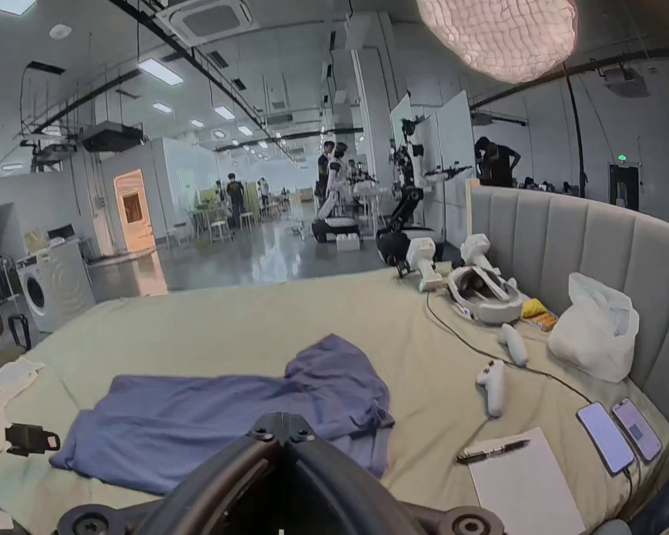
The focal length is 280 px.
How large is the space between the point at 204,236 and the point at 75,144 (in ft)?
15.363

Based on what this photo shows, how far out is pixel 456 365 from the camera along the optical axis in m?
0.548

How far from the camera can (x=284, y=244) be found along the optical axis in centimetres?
449.1

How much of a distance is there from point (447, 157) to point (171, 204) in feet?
20.711

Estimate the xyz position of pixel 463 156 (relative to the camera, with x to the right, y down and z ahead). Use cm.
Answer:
(137.0, -115.3, 257.4)

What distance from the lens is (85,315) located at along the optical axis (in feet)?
3.102

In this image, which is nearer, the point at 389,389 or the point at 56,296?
the point at 389,389

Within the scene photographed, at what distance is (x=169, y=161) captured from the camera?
19.281 ft

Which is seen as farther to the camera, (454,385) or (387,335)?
(387,335)

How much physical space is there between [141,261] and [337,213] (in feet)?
13.322

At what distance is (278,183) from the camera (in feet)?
24.203

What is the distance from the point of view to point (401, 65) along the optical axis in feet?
17.049

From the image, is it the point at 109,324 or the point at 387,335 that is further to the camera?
the point at 109,324

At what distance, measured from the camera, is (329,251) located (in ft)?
12.206

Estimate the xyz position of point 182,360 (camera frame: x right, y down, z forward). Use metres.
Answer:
(-0.389, 0.240, 0.607)

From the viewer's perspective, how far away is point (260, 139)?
6.948 m

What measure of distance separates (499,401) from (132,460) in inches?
25.80

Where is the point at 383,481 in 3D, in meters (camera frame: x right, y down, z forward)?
(0.083, 0.293, 0.305)

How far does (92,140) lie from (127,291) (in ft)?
15.868

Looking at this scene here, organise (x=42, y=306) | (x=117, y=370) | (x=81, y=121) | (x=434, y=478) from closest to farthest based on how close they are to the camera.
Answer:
(x=434, y=478) → (x=117, y=370) → (x=42, y=306) → (x=81, y=121)

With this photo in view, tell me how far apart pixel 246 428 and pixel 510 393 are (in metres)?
0.506

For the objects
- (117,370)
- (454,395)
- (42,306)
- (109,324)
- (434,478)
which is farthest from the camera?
(42,306)

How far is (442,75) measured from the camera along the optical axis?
21.030 ft
